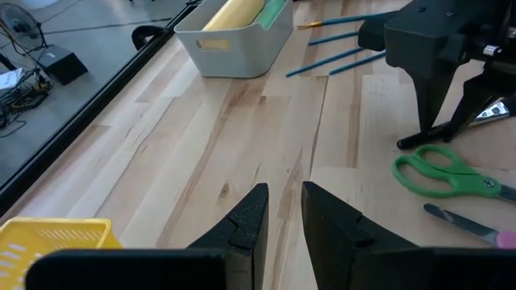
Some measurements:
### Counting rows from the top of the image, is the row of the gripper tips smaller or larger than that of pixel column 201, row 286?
The row number is smaller for the gripper tips.

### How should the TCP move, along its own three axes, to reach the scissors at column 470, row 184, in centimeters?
Using the gripper's own axes, the move from the fingertips to the scissors at column 470, row 184 is 16.4 centimeters right, 4.6 centimeters down and 9.5 centimeters forward.

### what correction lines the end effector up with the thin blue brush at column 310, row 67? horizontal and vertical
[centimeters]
6.3 centimeters right and 3.6 centimeters up in the end effector's frame.

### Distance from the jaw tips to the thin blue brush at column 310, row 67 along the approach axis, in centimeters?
30.3 centimeters along the approach axis.

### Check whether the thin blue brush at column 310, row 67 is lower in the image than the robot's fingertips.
No.

